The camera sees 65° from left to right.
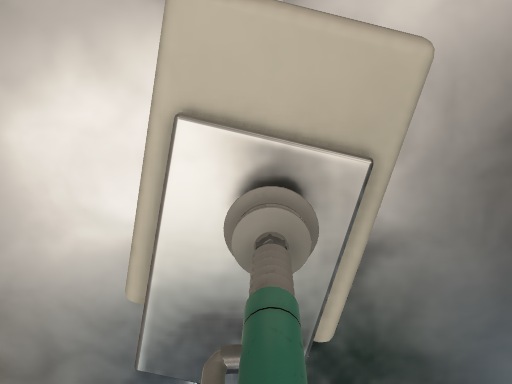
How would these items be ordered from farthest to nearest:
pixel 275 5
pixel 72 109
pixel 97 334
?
pixel 97 334, pixel 72 109, pixel 275 5

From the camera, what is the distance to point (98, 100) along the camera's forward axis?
227 millimetres

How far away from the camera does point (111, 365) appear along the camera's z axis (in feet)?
0.952

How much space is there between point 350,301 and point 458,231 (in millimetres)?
81

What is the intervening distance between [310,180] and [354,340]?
13.8cm

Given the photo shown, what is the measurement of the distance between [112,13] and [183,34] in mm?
54

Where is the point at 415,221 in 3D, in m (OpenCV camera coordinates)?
(0.097, 0.018, 0.245)

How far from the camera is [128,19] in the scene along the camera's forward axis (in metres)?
0.212

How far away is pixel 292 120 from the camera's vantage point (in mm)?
197

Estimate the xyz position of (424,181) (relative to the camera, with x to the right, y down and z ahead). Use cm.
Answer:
(9.9, -0.6, 23.7)

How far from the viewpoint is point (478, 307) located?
264 millimetres

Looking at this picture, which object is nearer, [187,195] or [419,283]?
[187,195]

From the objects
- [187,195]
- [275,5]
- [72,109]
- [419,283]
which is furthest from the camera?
[419,283]

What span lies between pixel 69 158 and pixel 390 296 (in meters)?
0.219

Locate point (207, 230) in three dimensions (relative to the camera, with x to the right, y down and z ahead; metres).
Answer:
(-0.025, 0.020, 0.210)

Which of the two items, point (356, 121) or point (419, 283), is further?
point (419, 283)

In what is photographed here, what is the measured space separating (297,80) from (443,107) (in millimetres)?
90

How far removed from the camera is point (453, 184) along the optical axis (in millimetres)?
237

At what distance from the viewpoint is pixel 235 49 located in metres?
0.187

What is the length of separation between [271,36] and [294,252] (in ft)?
0.324

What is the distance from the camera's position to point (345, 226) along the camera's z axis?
20.7 cm

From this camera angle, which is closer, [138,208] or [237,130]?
[237,130]

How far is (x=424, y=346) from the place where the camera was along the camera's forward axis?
27.6cm
